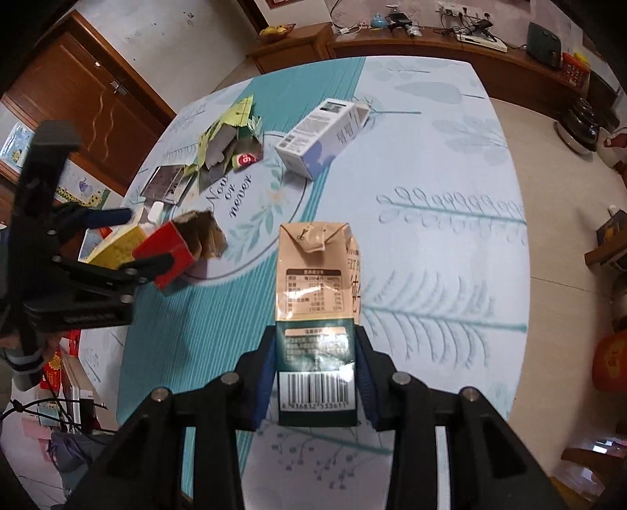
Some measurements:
[INFO] the green-and-tan drink carton located at [316, 314] depth value: 0.113 m
[INFO] nearer of the tabletop located at [451, 243] and the point at [358, 210]: the tabletop located at [451, 243]
[INFO] the point at [252, 210] distance from viewpoint: 0.226 m
[INFO] the point at [495, 332] distance from viewpoint: 0.125 m
[INFO] the point at [412, 157] distance from viewpoint: 0.187 m
[INFO] Euclidean distance the tabletop located at [451, 243] to the green-and-tan drink carton located at [316, 314]: 0.115 m
[INFO] estimated depth of the point at [221, 386]: 0.071 m
[INFO] viewer distance to the point at [283, 66]: 1.101 m
